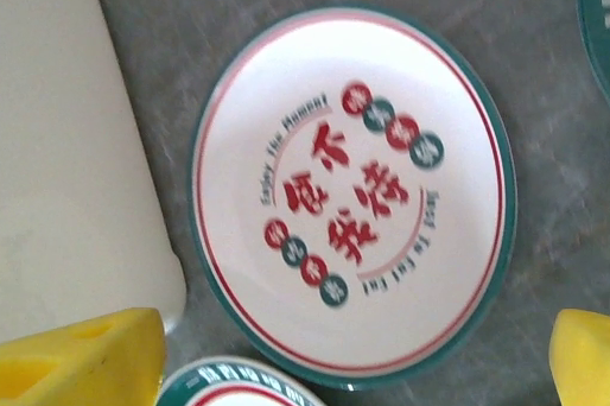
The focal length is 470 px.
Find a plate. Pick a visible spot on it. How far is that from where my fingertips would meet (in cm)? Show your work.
Where the fingertips would meet: pixel (359, 330), depth: about 9.3 cm
Plate: pixel (354, 189), depth: about 22.8 cm
Ahead = object depth - fingertip depth = 22.8 - 9.3 = 13.5 cm
Right of the fingertips: about -0.2 cm
Down from the fingertips: about -1.9 cm
Straight-line distance = sqrt(ahead^2 + right^2 + down^2) = sqrt(13.5^2 + (-0.2)^2 + (-1.9)^2) = 13.6 cm
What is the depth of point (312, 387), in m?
0.25
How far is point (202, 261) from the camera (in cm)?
26.2
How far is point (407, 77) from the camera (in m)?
0.21
